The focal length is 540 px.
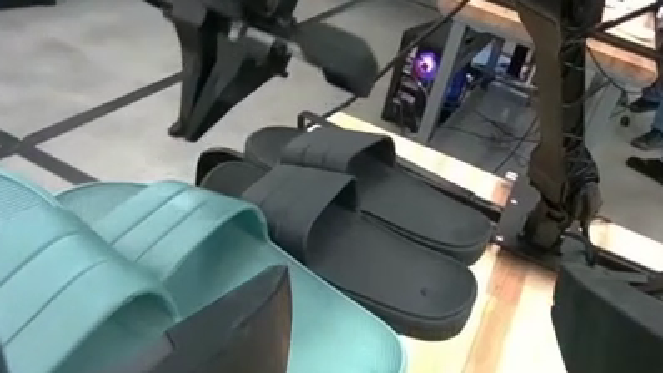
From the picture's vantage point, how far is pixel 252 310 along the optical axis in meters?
0.084

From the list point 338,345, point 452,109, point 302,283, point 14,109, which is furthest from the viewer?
point 452,109

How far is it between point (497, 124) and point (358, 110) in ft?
2.346

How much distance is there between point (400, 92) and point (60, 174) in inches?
58.90

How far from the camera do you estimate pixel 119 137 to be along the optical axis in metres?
2.252

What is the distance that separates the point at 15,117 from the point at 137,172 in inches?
23.25

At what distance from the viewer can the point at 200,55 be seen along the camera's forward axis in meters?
0.345

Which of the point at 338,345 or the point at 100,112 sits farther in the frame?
the point at 100,112

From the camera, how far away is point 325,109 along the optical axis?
2.812 meters

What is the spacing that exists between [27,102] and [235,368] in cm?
261.9

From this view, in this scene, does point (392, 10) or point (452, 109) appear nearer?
point (452, 109)

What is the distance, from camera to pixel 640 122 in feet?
11.493

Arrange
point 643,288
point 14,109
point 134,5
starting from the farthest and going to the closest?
point 134,5
point 14,109
point 643,288

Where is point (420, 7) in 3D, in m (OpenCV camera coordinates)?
(0.753, -1.498, 4.486)

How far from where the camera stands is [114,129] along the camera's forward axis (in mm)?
2301

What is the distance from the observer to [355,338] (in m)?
0.343

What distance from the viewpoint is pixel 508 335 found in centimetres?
60.6

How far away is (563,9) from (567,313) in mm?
435

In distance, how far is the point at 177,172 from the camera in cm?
213.2

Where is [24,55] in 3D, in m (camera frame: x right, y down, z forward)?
(-1.439, -0.615, 2.661)

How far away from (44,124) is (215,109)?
2.165m

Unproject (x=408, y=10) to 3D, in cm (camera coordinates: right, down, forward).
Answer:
(63.3, -141.9, 433.7)
